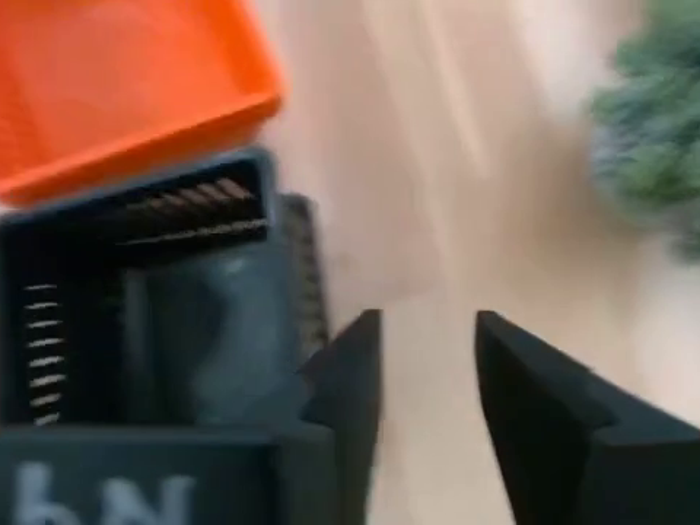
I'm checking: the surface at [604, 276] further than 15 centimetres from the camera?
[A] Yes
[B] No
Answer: A
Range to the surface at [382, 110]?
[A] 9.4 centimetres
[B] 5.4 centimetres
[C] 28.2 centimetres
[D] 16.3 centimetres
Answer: C
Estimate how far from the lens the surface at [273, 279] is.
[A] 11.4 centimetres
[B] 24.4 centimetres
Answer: B
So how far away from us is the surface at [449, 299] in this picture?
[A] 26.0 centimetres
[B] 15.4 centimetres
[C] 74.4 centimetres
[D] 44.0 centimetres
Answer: A
